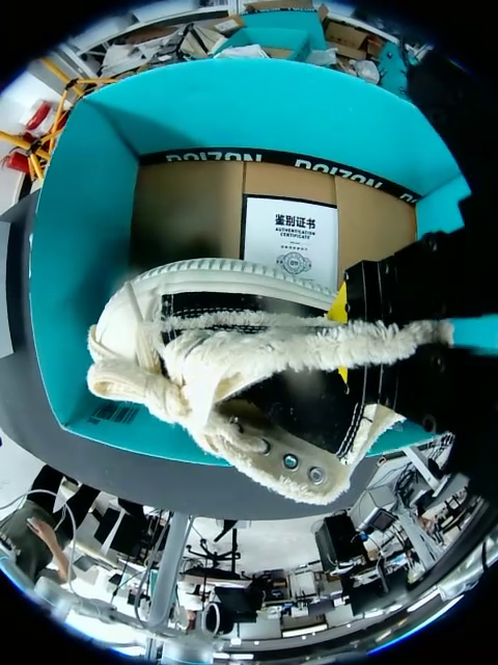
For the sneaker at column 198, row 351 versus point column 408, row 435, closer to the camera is the sneaker at column 198, row 351.
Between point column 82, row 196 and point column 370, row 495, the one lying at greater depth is point column 370, row 495.
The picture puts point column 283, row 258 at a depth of 238 millimetres.
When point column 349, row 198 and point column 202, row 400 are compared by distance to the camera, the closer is point column 202, row 400.
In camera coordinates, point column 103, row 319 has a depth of 103 millimetres.
